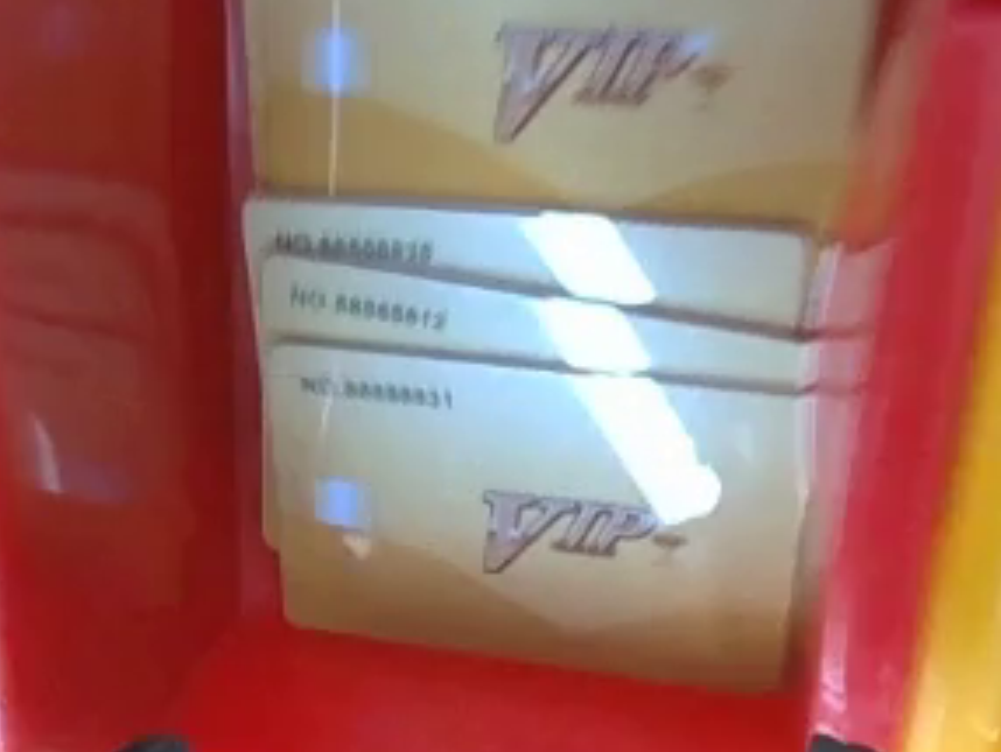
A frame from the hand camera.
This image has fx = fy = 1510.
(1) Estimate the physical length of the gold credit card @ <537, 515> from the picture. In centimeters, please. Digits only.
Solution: 8.5
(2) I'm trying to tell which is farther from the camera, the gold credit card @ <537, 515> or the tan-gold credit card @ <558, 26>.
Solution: gold credit card
